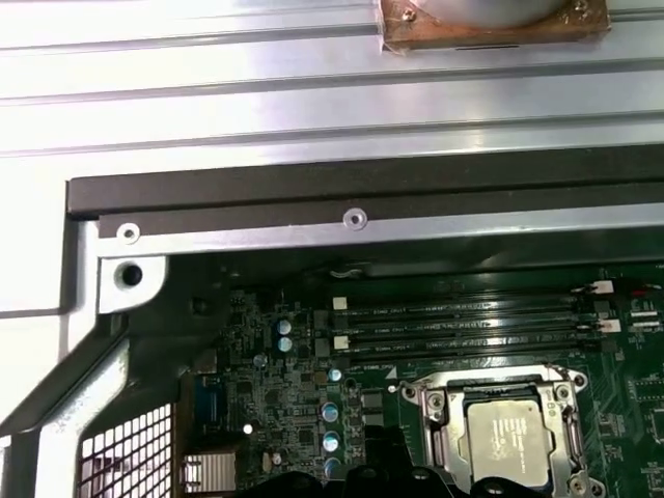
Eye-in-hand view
Where along the depth axis is the case wall at (x=310, y=193), counting from the camera? 9.0 cm.
The surface at (x=392, y=445) closer than 20 cm to the lens? Return a boolean. true
What's the straight distance from the cpu cover at (x=443, y=412) over to the case wall at (x=310, y=193)? The distance is about 17.5 cm.
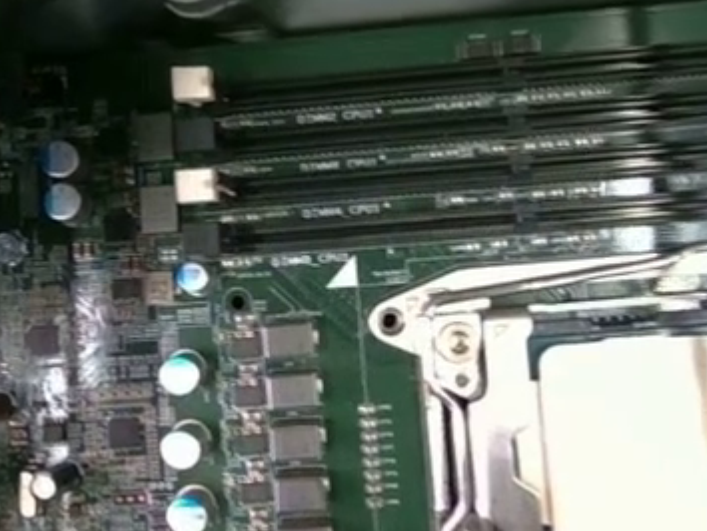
Where along the depth axis is the cpu cover at (x=486, y=430), counting from the camera? 16.4 cm.
The surface at (x=464, y=2) closer than 7 cm to the lens? Return a boolean. false
What's the straight distance from the surface at (x=464, y=2) over to the cpu cover at (x=486, y=430)? The distance is about 8.9 cm.
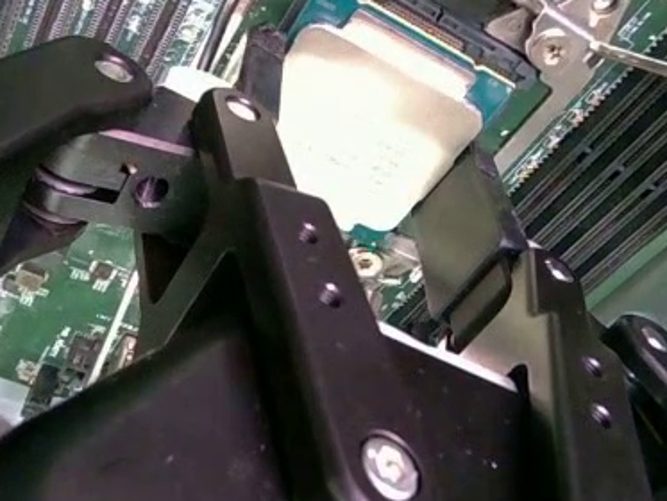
Where along the depth axis is the cpu at (x=369, y=113), counting from the camera? 14.5 cm.
The surface at (x=215, y=185) closer than 20 cm to the lens? Return a boolean. true
What's the straight distance from the cpu at (x=369, y=113) over to the surface at (x=322, y=271)? The distance is about 7.0 cm.
